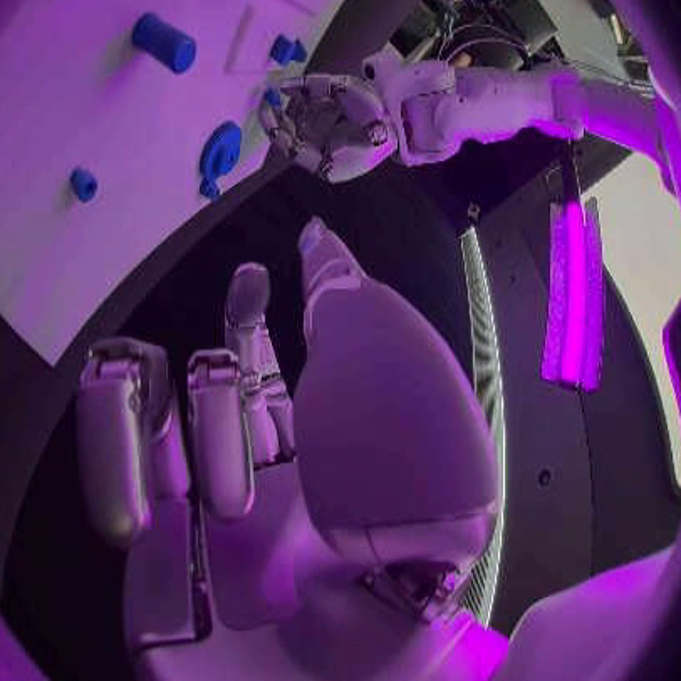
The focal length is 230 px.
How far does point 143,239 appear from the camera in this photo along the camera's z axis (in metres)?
0.17

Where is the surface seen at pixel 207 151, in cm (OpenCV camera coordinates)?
(-13.7, -15.9, 17.7)

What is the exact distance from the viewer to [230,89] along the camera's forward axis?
14.6cm

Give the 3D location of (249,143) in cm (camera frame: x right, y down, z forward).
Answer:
(-12.5, -22.6, 25.6)

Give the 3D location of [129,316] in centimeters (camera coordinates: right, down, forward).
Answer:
(-28.4, -2.3, 22.1)

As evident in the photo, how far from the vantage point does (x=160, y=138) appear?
0.368 ft

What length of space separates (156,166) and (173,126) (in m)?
0.03

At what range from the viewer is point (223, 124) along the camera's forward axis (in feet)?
0.57

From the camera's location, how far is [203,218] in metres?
0.29

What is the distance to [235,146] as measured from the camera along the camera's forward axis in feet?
0.68

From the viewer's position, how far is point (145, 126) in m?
0.09

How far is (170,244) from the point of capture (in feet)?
0.80

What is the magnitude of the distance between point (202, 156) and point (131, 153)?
99 mm

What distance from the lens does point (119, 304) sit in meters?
0.19

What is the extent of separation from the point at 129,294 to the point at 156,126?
0.607 feet
